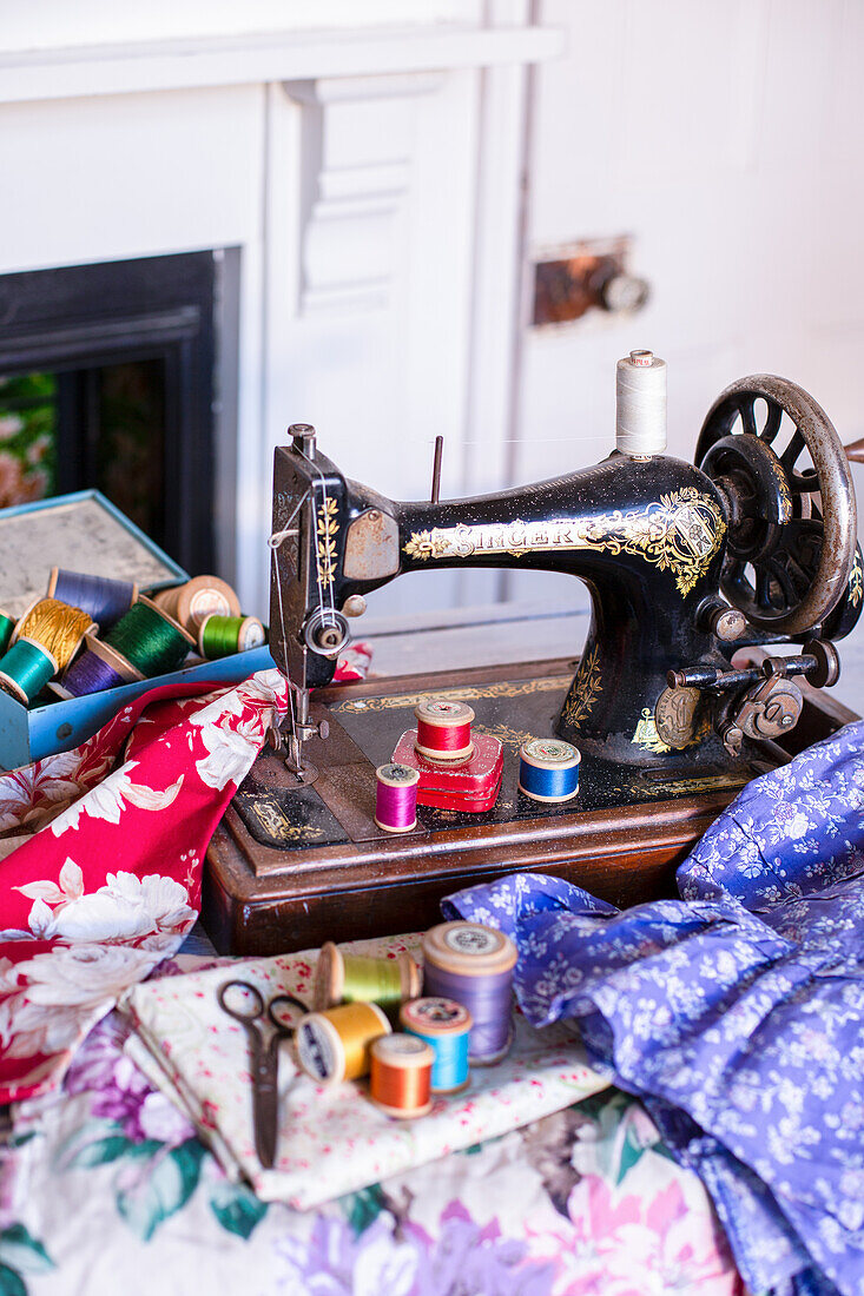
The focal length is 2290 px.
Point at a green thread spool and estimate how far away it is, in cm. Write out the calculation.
Location: (363, 979)
Edge pixels: (315, 979), (420, 980)
Size in pixels = √((420 − 315)² + (980 − 979)²) = 105 px
Real size ≈ 4.9 cm
Distance = focal length × real size / size in pixels = 2290 × 4.9 / 105 = 106.9 cm
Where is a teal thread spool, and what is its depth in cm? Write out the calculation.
Location: (441, 1038)
Edge pixels: (427, 997), (461, 1089)
Size in pixels = √((461 − 427)² + (1089 − 997)²) = 98 px
Real size ≈ 4.5 cm
Distance = focal length × real size / size in pixels = 2290 × 4.5 / 98 = 105.2 cm
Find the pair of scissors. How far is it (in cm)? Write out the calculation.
Location: (262, 1053)
Edge pixels: (256, 986), (271, 1165)
Size in pixels = √((271 − 256)² + (1165 − 986)²) = 180 px
Real size ≈ 8.4 cm
Distance = focal length × real size / size in pixels = 2290 × 8.4 / 180 = 106.9 cm
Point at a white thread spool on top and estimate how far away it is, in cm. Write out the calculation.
Location: (640, 404)
Edge pixels: (640, 351), (640, 457)
Size in pixels = 457 − 351 = 106 px
Real size ≈ 5.8 cm
Distance = focal length × real size / size in pixels = 2290 × 5.8 / 106 = 125.3 cm
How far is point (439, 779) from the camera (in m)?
1.233
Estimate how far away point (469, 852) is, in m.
1.208
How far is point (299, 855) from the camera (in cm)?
117.9
